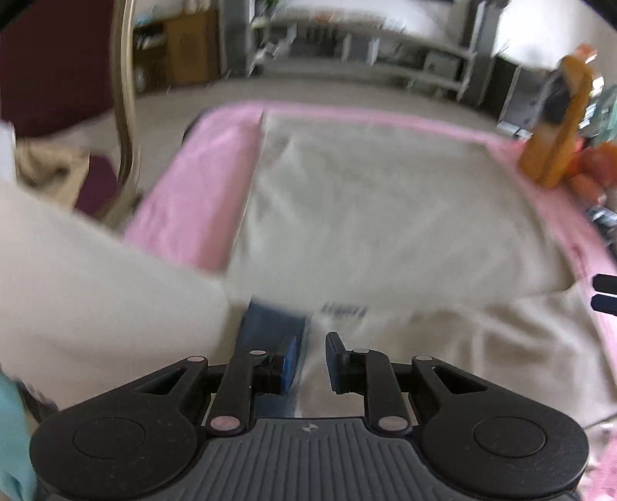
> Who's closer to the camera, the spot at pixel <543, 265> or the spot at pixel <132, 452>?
spot at pixel <132, 452>
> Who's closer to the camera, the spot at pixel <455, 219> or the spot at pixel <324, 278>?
spot at pixel <324, 278>
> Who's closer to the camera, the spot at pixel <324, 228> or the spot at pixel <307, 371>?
spot at pixel <307, 371>
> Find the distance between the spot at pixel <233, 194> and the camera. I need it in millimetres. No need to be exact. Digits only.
285
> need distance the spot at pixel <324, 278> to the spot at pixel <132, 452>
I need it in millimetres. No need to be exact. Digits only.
187
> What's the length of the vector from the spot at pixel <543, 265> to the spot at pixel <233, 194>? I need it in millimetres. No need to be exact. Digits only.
351
